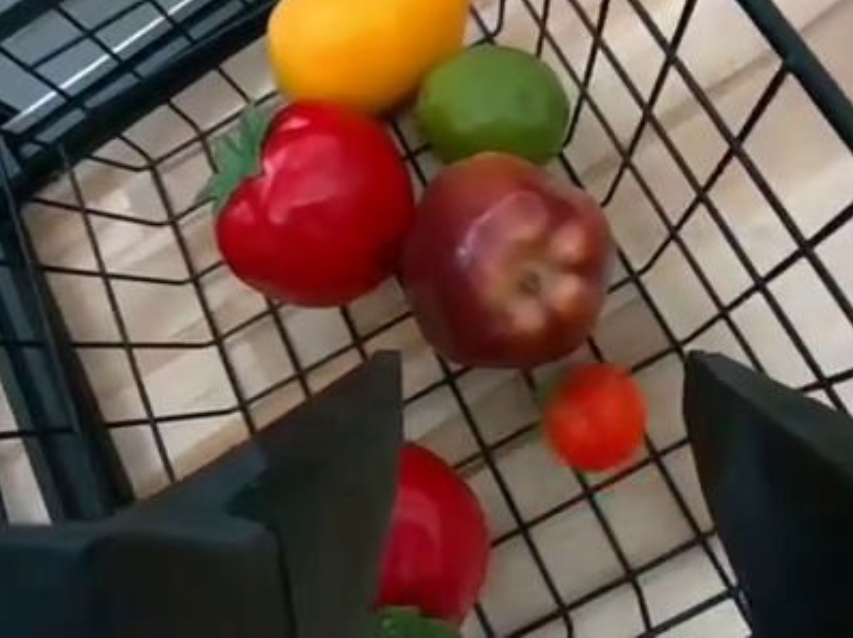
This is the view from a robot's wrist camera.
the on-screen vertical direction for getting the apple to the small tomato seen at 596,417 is down
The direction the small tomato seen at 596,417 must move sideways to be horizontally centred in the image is left.
